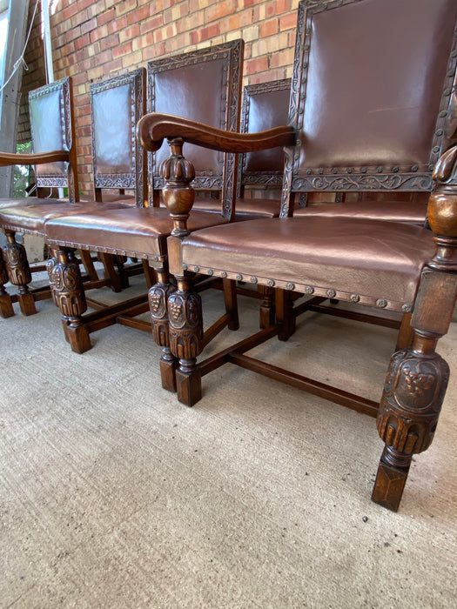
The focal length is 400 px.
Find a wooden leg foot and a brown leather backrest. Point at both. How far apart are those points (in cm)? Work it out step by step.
Wooden leg foot: at (391, 478), depth ≈ 74.7 cm
Brown leather backrest: at (201, 103), depth ≈ 131.8 cm
Difference in the image plane ≈ 106.7 cm
Depth difference = 131.8 − 74.7 = 57.1 cm
Total distance = √(difference in the image plane² + depth difference²) = √(106.7² + 57.1²) = 121.0 cm
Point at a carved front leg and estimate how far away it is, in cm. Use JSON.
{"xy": [406, 418], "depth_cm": 69.5}
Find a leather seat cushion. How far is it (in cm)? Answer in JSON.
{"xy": [319, 257], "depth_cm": 72.3}
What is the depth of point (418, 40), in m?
0.954
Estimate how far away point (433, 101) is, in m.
0.950
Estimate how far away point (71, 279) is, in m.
1.259
